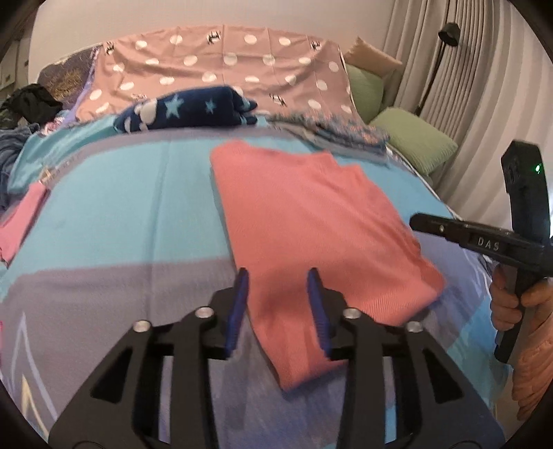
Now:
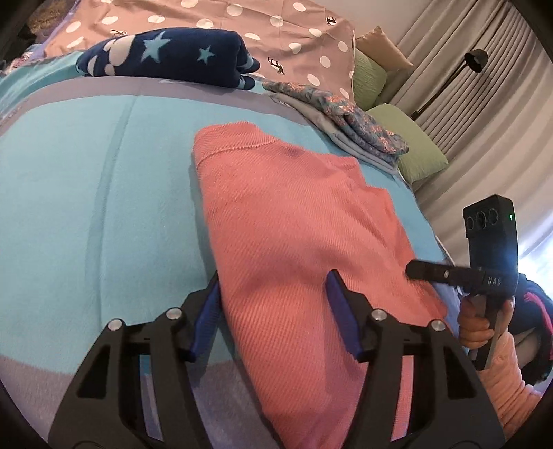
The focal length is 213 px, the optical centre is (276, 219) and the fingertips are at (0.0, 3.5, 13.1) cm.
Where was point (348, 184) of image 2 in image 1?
[320, 169]
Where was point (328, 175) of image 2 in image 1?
[301, 166]
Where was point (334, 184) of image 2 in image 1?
[307, 172]
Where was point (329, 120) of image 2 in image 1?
[310, 131]
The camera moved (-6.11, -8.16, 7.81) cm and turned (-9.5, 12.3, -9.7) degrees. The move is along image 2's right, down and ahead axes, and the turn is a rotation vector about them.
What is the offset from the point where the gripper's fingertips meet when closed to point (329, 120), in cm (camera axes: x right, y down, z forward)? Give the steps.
Same point in image 1: (310, 131)
Lens distortion: large, but it mostly cancels out here
Corrected for the turn = (310, 131) rotated by (9.5, -12.3, 9.7) degrees = (283, 92)
Parallax in x = 283 − 329 = -46 px
Pixels from centre = 283 − 276 = 7 px
Depth = (focal length × move right − pixels from centre × move ahead) ÷ parallax = (213 × (-6.11) − 7 × 7.81) ÷ (-46) = (-1301.43 − 54.67) ÷ (-46) = -1356.1 ÷ (-46) = 29.5 cm
Right of the camera ≈ 8.2 cm
Down from the camera ≈ -15.2 cm
From the fingertips = (right, down, depth) − fingertips = (8.2, -15.2, 29.5) − (0.0, 3.5, 13.1) = (8.2, -18.7, 16.4) cm
If I closed now, would that point be between the fingertips? no
